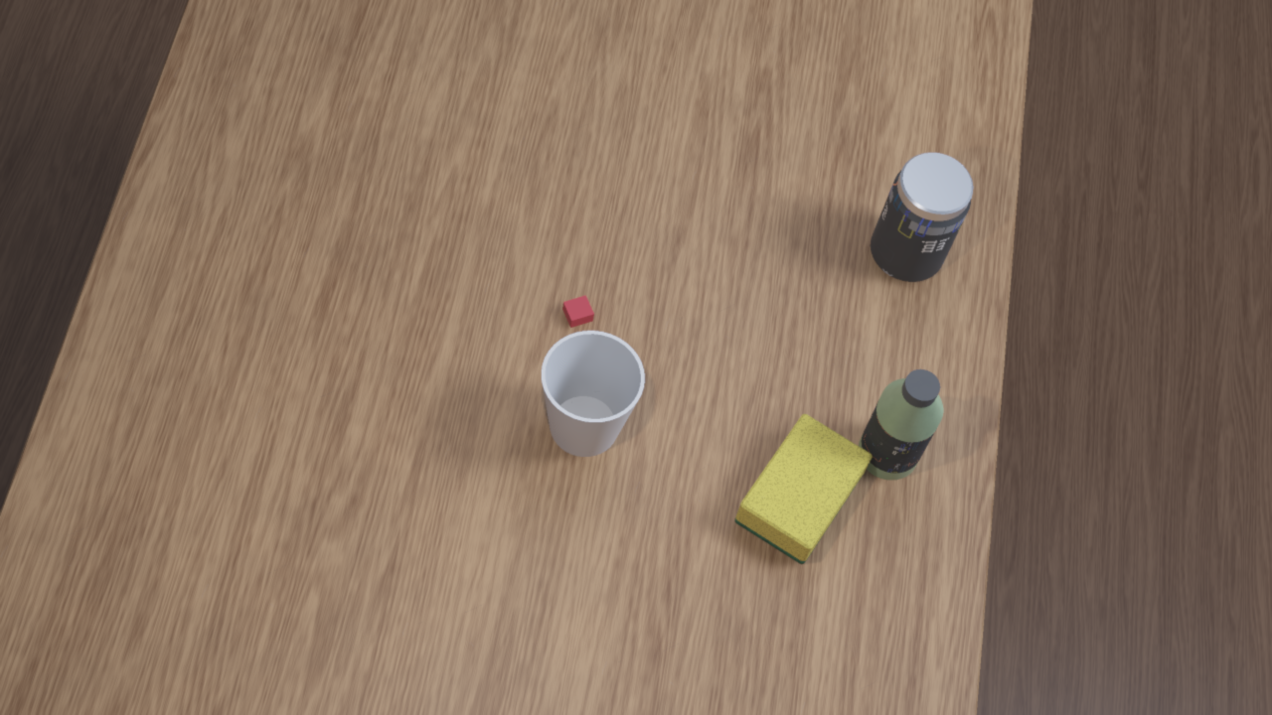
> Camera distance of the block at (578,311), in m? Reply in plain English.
1.71 m.
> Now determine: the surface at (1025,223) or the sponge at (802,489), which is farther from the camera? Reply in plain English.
The more distant is the surface at (1025,223).
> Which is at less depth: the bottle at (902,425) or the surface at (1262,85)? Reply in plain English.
The bottle at (902,425) sits closer.
